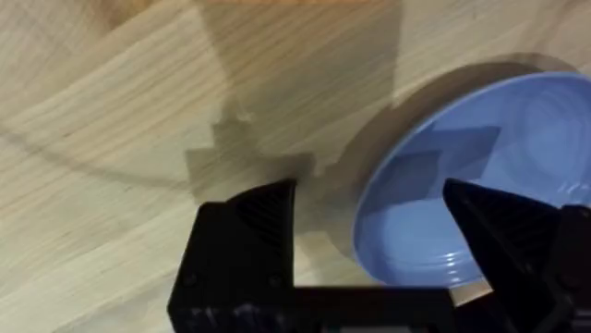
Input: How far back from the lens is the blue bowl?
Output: 21.2 cm
